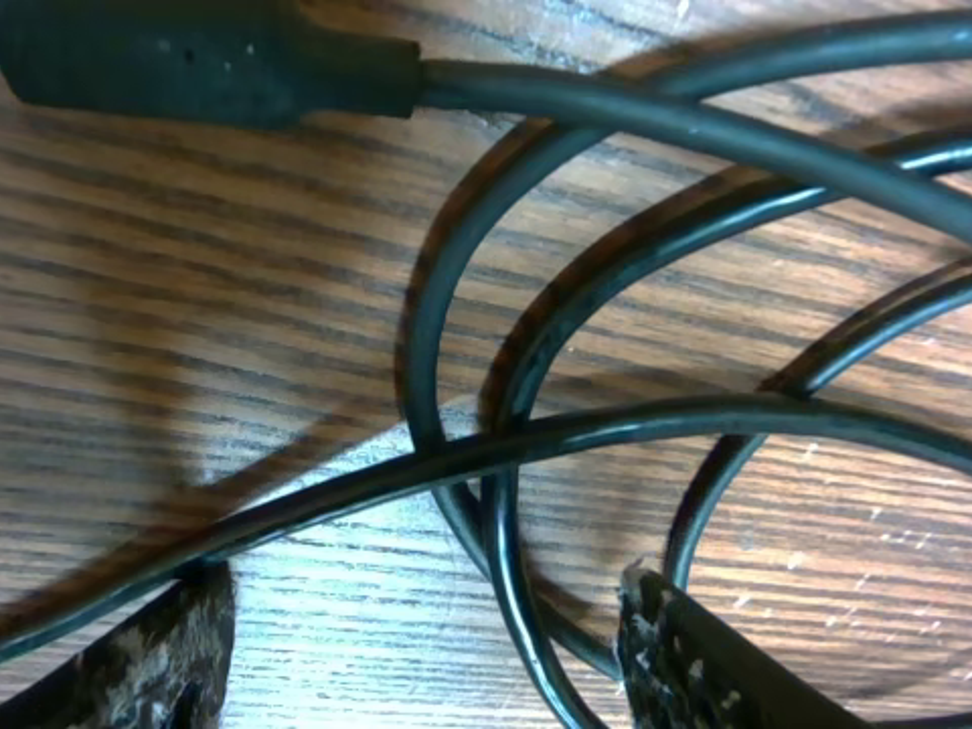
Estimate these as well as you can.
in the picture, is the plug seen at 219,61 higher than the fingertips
Yes.

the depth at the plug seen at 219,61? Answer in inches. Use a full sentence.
The camera is separated from the plug seen at 219,61 by 2.3 inches.

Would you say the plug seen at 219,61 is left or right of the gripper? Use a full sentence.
The plug seen at 219,61 lies to the gripper's left.

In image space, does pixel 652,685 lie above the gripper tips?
No.

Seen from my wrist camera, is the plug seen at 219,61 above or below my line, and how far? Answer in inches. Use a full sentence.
In tool coordinates, the vertical delta from the gripper's pointing axis to the plug seen at 219,61 is 2.8 inches up.

